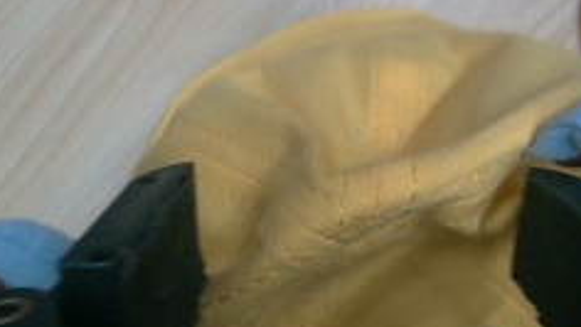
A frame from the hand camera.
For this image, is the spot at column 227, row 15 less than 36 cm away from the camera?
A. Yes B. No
A. Yes
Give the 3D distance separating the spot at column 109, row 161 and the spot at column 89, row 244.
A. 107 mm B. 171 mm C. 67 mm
B. 171 mm
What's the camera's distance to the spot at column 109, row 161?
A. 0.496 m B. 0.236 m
B. 0.236 m
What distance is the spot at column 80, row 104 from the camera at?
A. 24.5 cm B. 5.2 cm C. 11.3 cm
A. 24.5 cm
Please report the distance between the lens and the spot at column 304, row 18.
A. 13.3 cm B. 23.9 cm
B. 23.9 cm
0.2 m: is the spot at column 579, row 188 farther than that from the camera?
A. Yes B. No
B. No
